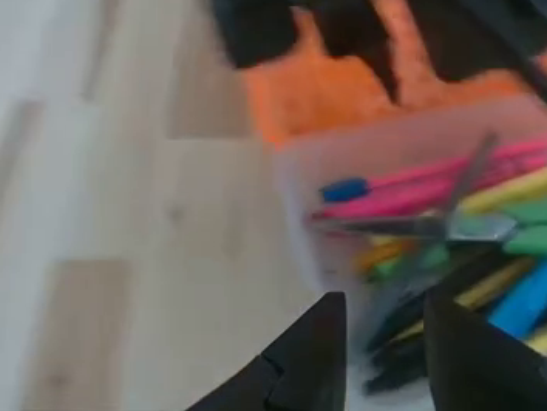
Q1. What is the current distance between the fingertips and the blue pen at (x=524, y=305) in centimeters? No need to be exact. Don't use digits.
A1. Fifteen centimetres

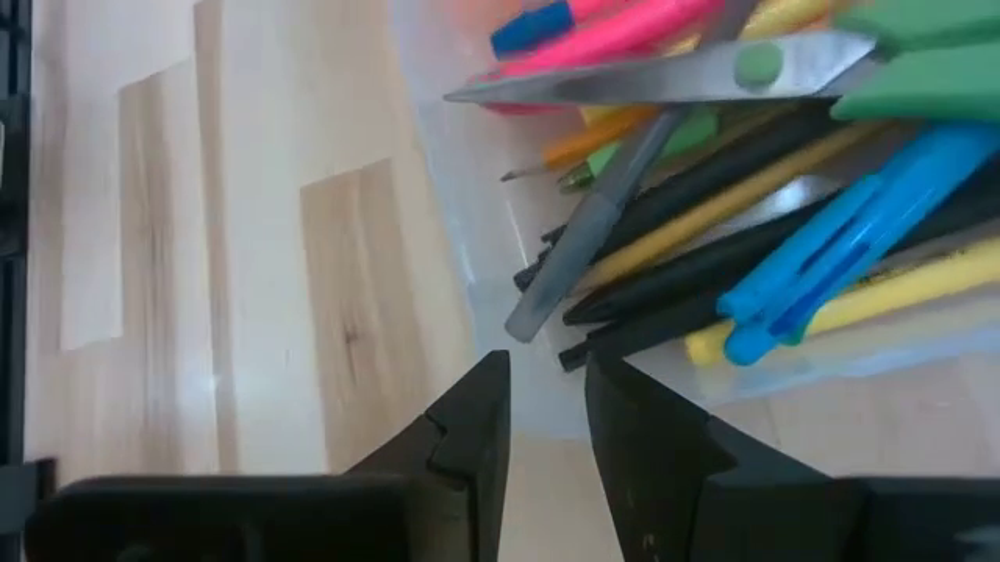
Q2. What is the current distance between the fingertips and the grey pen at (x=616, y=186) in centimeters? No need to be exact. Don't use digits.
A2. Five centimetres

